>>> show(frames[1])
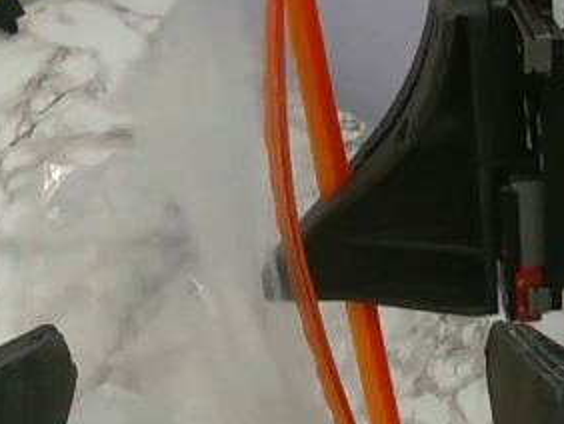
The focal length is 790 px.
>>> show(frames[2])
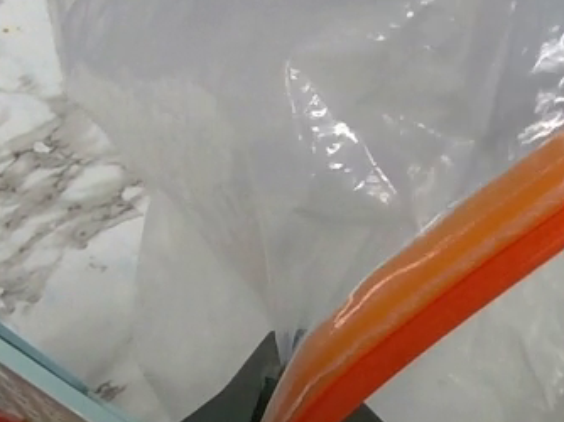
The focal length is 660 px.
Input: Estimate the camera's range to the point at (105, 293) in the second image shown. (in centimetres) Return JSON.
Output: {"estimate_cm": 43.1}
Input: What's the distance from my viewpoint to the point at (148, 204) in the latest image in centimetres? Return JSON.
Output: {"estimate_cm": 46.4}
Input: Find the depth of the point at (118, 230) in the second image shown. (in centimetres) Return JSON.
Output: {"estimate_cm": 45.4}
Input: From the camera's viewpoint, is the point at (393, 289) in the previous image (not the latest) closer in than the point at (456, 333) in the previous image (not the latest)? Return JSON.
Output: {"estimate": true}
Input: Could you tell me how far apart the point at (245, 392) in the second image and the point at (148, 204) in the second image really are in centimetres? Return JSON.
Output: {"estimate_cm": 37.3}
